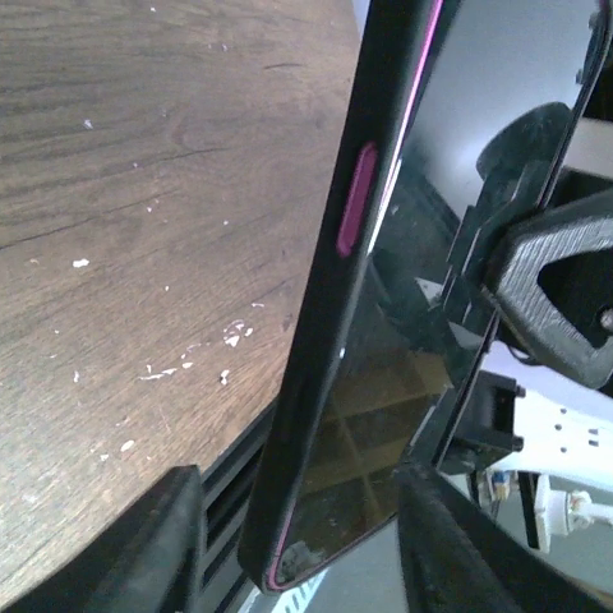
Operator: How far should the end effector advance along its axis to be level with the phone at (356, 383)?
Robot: 0.014 metres
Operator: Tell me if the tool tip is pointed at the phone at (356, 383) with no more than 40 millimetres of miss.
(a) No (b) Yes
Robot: (b) Yes
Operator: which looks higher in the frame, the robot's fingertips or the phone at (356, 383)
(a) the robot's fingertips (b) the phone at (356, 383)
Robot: (b) the phone at (356, 383)
